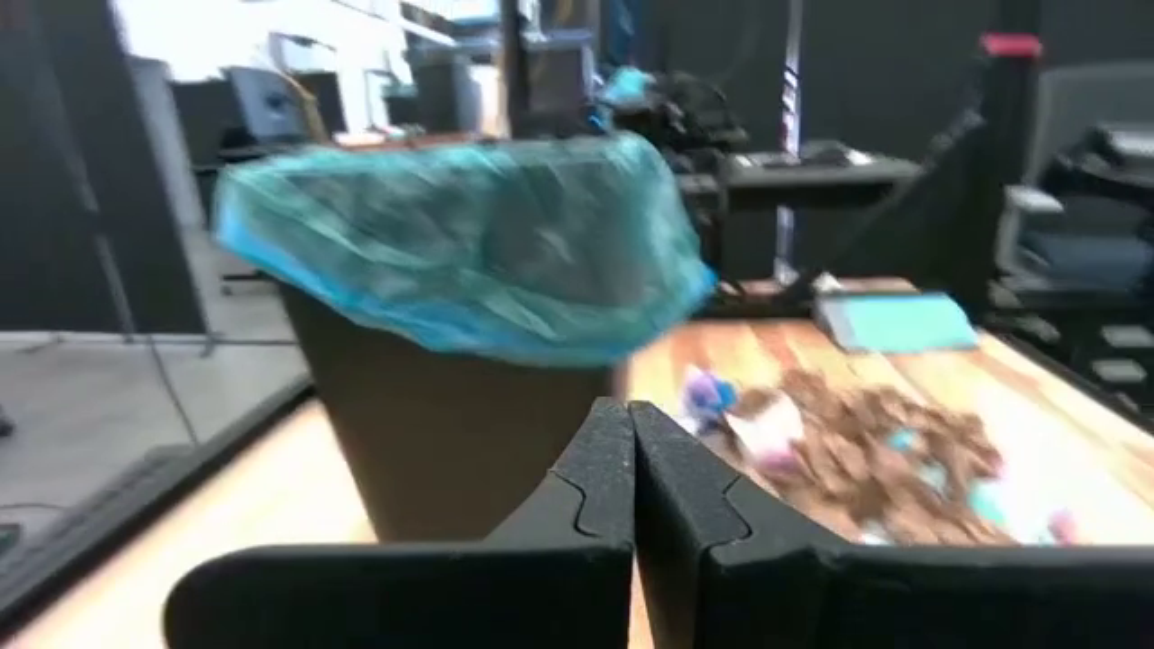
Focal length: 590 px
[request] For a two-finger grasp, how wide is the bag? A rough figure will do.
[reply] Best guess: 87 mm.
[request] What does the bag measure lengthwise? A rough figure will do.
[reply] Around 198 mm long.
